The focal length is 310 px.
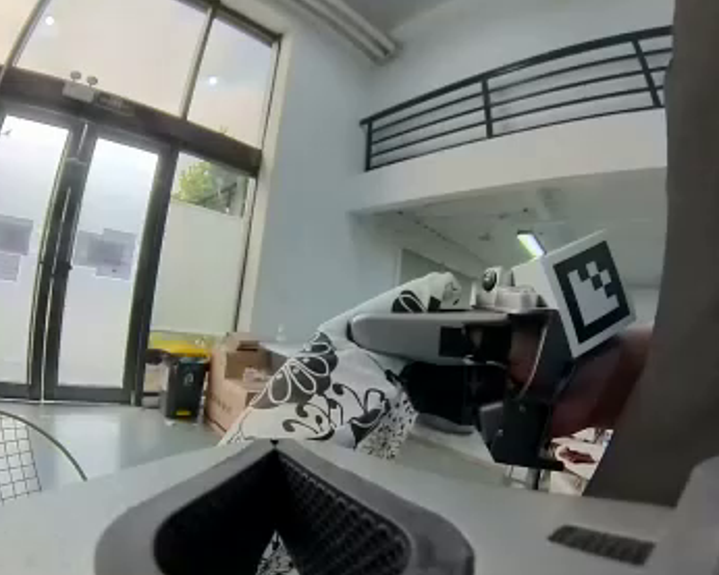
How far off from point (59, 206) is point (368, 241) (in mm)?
3412

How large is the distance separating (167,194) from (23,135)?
4.438 ft

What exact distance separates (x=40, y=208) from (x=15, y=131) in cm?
71.1

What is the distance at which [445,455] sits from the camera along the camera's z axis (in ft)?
9.472

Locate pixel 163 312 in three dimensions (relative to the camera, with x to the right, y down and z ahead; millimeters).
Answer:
(-1715, 228, 2406)

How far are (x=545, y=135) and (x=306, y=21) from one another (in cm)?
313.0

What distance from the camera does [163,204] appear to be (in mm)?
2349

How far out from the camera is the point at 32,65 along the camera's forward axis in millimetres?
1367

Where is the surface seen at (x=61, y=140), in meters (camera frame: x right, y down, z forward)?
(-2.330, -1.260, 1.666)

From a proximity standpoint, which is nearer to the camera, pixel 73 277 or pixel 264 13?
pixel 73 277

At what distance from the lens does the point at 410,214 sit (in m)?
4.583

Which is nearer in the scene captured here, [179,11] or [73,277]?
[73,277]

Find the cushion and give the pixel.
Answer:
(321, 391)

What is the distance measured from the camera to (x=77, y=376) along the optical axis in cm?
183.3

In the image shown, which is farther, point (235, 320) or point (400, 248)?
point (400, 248)

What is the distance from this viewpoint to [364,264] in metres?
4.032

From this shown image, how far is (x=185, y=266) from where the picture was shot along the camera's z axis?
8.436 feet

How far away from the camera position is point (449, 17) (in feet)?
11.086
